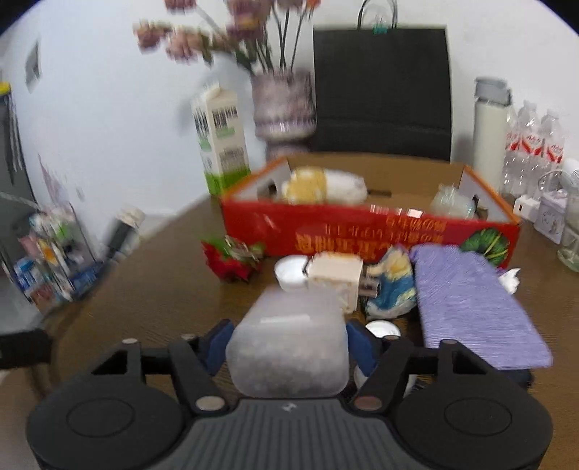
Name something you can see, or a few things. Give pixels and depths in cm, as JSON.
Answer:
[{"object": "red flower", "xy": [227, 260], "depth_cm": 25.9}, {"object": "milk carton", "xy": [220, 141], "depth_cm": 45.3}, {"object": "white cap", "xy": [289, 271], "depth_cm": 25.7}, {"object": "purple pouch", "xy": [470, 307], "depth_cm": 15.7}, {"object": "translucent white plastic box", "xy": [289, 347], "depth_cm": 10.6}, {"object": "white charger cube", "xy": [336, 276], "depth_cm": 21.0}]

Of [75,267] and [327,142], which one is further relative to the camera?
[75,267]

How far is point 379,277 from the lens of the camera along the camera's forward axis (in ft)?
0.757

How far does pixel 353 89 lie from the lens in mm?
399

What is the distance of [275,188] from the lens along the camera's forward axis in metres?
0.414

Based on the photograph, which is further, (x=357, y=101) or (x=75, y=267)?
(x=75, y=267)

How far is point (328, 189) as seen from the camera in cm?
39.0

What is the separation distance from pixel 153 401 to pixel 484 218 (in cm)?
36.8

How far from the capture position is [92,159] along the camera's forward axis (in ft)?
3.010

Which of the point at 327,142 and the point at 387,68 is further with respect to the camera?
the point at 327,142

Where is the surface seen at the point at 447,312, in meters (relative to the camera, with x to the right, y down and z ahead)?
(0.105, 0.035, 0.157)

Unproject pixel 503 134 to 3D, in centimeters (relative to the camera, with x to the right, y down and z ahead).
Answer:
(34.8, -20.7, 30.0)

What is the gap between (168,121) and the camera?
27.14 inches

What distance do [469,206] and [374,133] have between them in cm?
23.2

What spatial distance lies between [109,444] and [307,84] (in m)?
0.562

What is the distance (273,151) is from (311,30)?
30.5 cm

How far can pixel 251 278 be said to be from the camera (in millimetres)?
283

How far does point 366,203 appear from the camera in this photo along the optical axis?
415 mm
